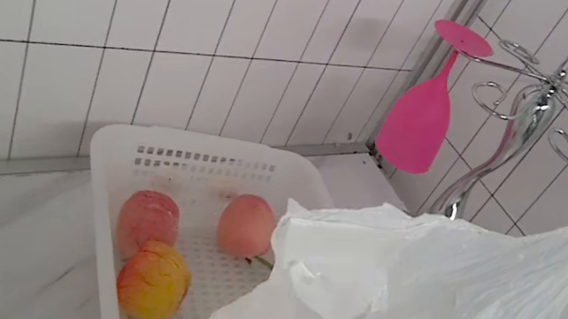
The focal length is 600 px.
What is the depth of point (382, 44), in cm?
88.1
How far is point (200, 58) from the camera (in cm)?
71.9
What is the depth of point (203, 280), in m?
0.654
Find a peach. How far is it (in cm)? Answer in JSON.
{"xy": [248, 218], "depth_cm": 66.3}
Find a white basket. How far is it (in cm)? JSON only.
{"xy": [195, 166], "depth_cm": 67.2}
